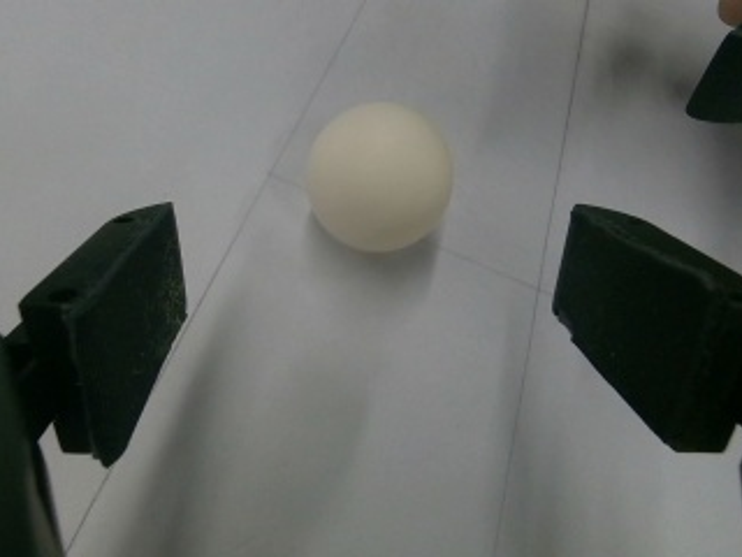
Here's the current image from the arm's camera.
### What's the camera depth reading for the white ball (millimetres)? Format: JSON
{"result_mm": 121}

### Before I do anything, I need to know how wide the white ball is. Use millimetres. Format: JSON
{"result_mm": 37}

